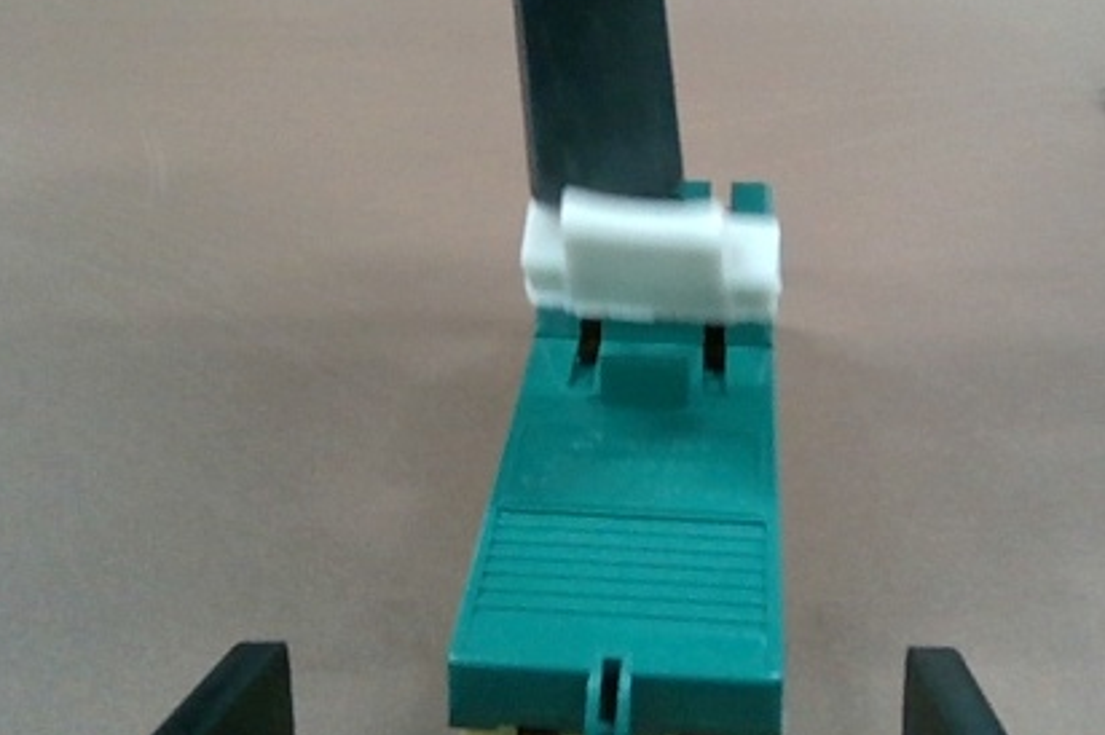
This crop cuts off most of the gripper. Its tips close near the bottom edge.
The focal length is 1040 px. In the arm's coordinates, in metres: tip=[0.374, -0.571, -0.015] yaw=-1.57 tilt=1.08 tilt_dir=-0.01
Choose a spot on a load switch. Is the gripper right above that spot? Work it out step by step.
Load switch: at (615, 567)
Going straight down, the gripper lands at: (597, 705)
Gap right in the image ≈ 0.004 m
Gap up in the image ≈ -0.004 m
Image right, in the arm's axes = (cos(yaw), sin(yaw)) = (cos(-1.57), sin(-1.57)) = (0.001, -1.000)
Image up, in the arm's axes = (-sin(yaw), cos(yaw)) = (1.000, 0.001)
Move = gap right × image right + gap up × image up = 0.004 × (0.001, -1.000) + (-0.004) × (1.000, 0.001) = (-0.004, -0.004) m
Goal = tip + move = (0.374, -0.571) + (-0.004, -0.004) = (0.370, -0.575) m
Distance to move = √((-0.004)² + (-0.004)²) = 0.006 m
Lined up (within 0.02 m)? 0.006 < 0.02, so yes
